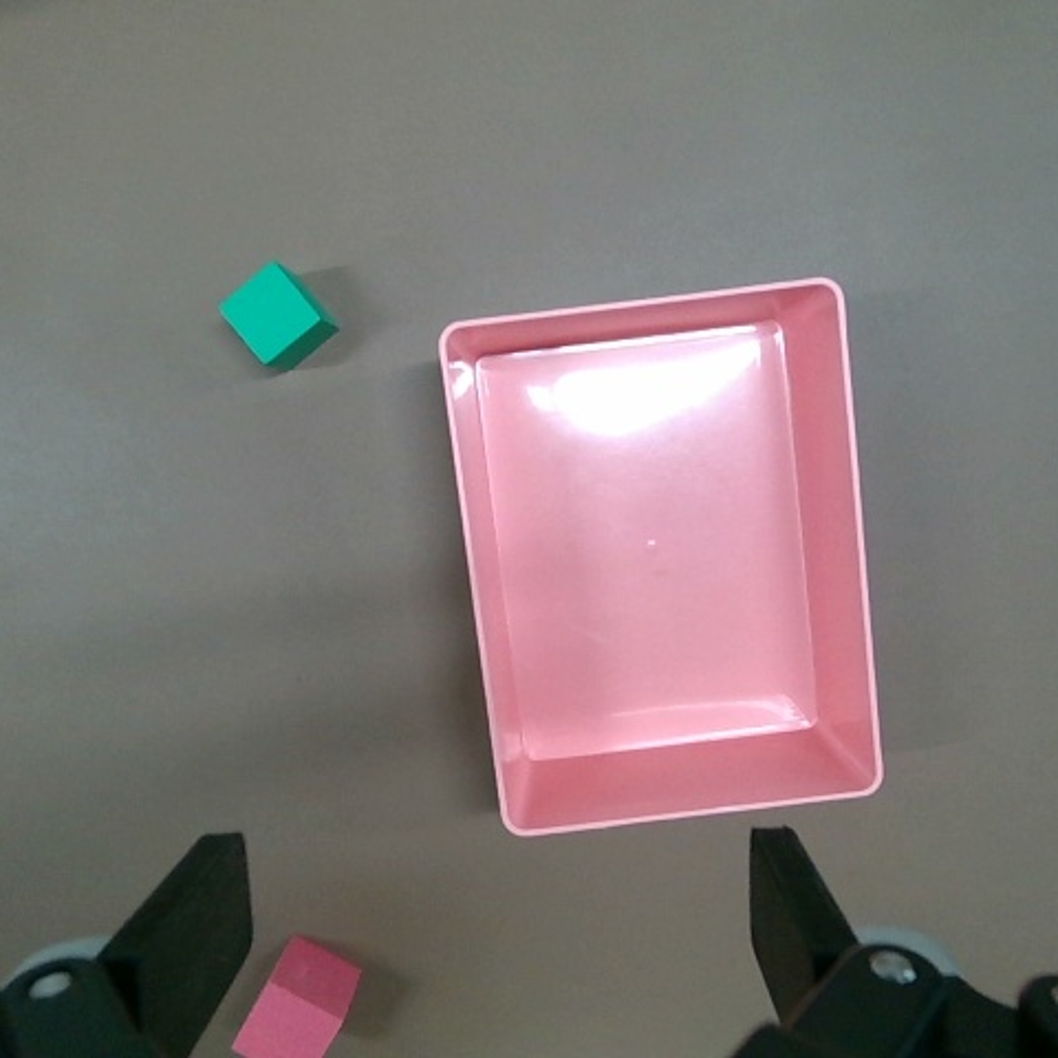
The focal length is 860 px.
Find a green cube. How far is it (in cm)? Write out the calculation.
Pixel: (274, 314)
Edges: (248, 283), (308, 353)
Size in pixels = sqrt((308 - 248)^2 + (353 - 283)^2) = 92 px
True size ≈ 5.8 cm
Depth = focal length * true size / size in pixels = 860 * 5.8 / 92 = 54.2 cm
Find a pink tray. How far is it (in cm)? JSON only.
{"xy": [655, 450], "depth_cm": 60.7}
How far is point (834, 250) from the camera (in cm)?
59.1
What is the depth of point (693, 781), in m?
0.577
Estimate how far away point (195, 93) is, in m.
0.582
